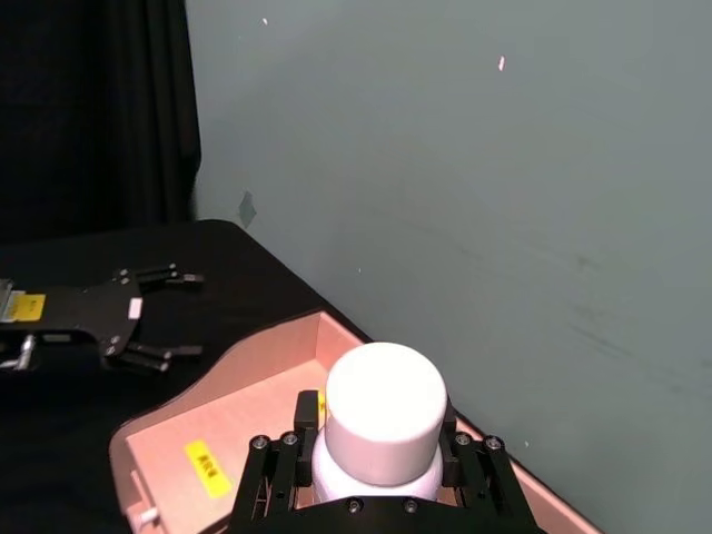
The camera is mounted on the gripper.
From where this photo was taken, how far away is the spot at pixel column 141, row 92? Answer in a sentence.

The spot at pixel column 141, row 92 appears at a camera distance of 0.871 metres.

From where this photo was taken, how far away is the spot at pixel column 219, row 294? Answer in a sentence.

The spot at pixel column 219, row 294 appears at a camera distance of 0.661 metres.

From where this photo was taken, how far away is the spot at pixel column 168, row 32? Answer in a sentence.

The spot at pixel column 168, row 32 appears at a camera distance of 0.864 metres.

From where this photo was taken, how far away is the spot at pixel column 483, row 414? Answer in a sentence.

The spot at pixel column 483, row 414 appears at a camera distance of 0.496 metres.

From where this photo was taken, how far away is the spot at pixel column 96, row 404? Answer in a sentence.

The spot at pixel column 96, row 404 appears at a camera distance of 0.444 metres.

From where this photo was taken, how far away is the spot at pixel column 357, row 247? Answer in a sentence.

The spot at pixel column 357, row 247 appears at a camera distance of 0.613 metres.

